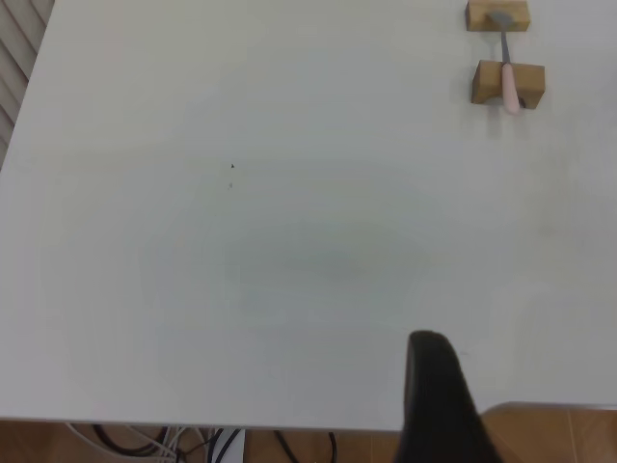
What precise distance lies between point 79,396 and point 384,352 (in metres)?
0.243

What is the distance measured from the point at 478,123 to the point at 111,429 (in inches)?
45.66

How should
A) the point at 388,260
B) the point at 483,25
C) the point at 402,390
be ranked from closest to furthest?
the point at 402,390 → the point at 388,260 → the point at 483,25

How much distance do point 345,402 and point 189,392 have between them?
12.3cm

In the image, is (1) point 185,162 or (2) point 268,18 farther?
(2) point 268,18

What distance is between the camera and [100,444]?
1360 mm

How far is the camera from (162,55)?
0.620 metres

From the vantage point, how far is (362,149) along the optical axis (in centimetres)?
56.1

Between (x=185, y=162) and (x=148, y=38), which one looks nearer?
(x=185, y=162)

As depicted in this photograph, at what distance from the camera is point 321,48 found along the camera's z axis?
2.025 ft

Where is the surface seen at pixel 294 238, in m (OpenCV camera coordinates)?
(-0.018, 0.000, 0.523)

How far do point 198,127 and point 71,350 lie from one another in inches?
9.28

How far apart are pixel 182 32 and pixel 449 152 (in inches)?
12.24

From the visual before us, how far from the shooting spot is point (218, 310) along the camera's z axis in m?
0.496

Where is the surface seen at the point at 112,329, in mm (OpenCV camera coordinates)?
(-168, 75, 492)

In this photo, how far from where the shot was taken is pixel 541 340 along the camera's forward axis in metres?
0.475

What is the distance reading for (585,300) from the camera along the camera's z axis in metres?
0.488

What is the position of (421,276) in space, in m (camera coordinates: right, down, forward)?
(0.091, 0.032, 0.503)

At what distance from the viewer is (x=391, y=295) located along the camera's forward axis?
0.496 metres

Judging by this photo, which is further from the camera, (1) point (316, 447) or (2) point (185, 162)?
(1) point (316, 447)

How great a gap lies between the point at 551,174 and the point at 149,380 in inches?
15.49

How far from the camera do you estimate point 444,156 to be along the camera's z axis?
0.554m

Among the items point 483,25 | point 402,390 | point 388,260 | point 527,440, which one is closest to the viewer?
point 402,390
